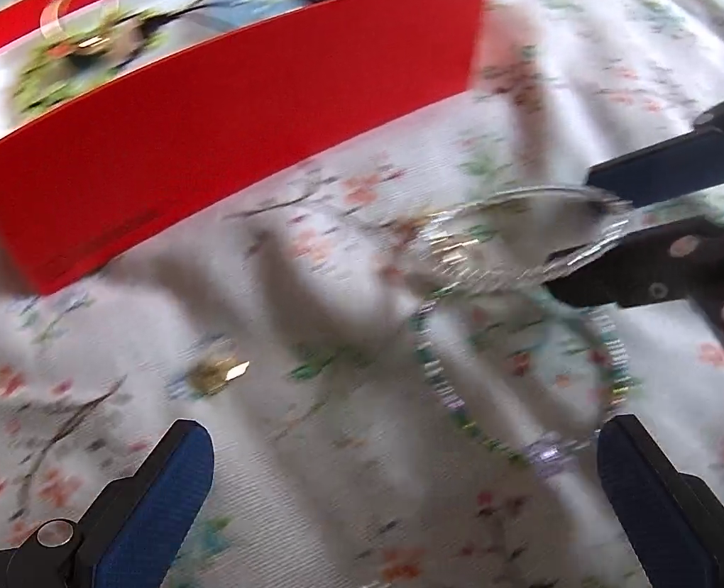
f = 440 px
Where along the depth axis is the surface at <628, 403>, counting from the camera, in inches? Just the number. 5.1
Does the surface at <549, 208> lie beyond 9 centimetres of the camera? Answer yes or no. Yes
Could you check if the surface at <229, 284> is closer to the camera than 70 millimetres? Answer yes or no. No
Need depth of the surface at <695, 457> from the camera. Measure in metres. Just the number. 0.119
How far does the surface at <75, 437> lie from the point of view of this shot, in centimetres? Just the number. 12.3
